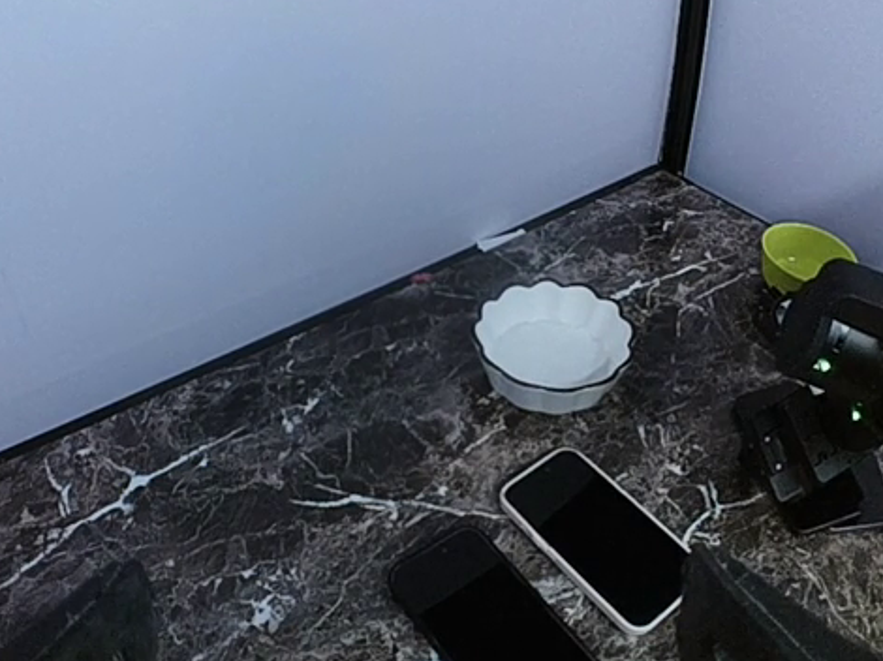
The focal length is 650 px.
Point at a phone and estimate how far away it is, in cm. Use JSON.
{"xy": [491, 628], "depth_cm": 35.9}
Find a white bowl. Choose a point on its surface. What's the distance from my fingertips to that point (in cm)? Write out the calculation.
Where the fingertips would meet: at (419, 601), depth ≈ 9.2 cm
White bowl: at (551, 340), depth ≈ 57.0 cm
Forward = object depth - fingertip depth = 57.0 - 9.2 = 47.8 cm
Right of the fingertips ≈ 13.1 cm
Down from the fingertips ≈ 1.9 cm
Total distance = √(forward² + right² + down²) = √(47.8² + 13.1² + 1.9²) = 49.6 cm
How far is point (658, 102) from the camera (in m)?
0.835
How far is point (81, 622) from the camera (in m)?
0.069
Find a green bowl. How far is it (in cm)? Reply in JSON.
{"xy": [797, 248], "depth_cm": 63.2}
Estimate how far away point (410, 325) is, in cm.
61.8
